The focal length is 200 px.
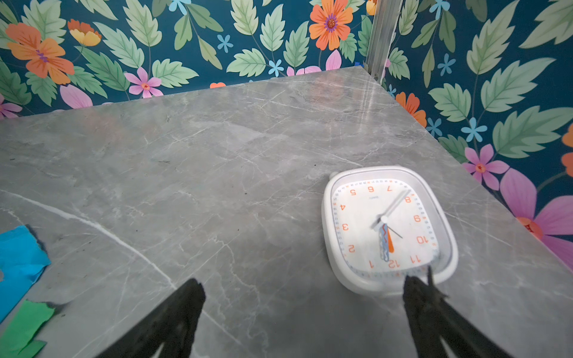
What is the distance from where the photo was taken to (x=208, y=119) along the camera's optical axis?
31.9 cm

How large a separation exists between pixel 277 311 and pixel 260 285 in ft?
0.075

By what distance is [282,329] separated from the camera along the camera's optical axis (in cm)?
14.6

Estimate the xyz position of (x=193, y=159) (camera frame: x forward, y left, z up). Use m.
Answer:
(0.263, 0.140, 0.017)

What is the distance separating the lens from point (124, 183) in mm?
240

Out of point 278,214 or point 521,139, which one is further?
point 521,139

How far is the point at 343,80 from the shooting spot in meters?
0.383

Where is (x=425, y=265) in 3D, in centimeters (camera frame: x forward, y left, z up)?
(14.2, -8.8, -6.1)

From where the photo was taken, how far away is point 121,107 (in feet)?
1.147

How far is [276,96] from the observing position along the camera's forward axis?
1.170 feet

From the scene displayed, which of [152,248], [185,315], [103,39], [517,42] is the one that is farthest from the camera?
[103,39]

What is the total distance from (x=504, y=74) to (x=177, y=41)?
1.585 ft

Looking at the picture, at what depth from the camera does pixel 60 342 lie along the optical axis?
14.7 cm

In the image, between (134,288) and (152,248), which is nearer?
(134,288)

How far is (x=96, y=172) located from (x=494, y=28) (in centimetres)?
51.2

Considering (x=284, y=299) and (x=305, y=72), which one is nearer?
(x=284, y=299)

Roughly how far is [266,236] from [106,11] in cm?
41.3

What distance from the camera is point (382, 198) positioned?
0.169 metres

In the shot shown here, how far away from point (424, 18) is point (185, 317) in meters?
0.452

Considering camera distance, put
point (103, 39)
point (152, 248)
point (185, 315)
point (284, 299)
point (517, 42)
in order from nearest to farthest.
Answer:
point (185, 315) < point (284, 299) < point (152, 248) < point (517, 42) < point (103, 39)

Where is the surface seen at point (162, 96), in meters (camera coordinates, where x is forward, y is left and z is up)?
(0.372, 0.256, 0.134)

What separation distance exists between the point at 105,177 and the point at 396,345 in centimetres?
34.2

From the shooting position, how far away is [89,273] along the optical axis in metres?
0.176
